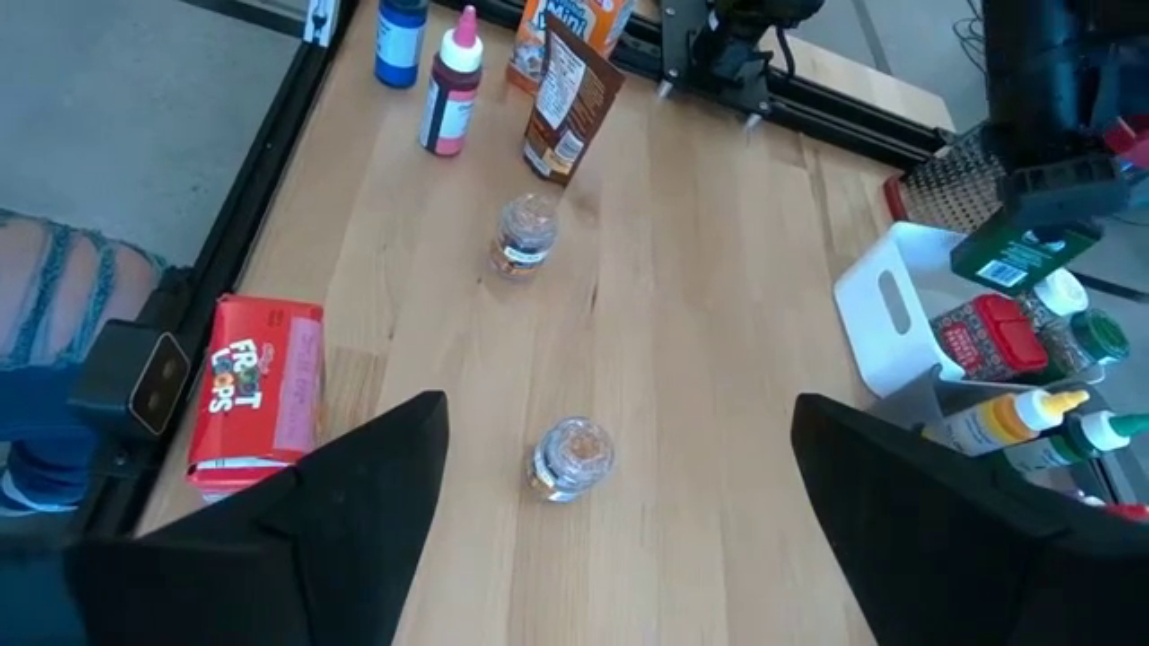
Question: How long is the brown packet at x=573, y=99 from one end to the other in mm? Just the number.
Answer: 111

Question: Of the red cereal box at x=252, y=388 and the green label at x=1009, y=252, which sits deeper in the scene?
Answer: green label

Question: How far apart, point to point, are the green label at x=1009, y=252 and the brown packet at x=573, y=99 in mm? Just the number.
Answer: 332

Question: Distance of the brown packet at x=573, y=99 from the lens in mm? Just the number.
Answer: 431

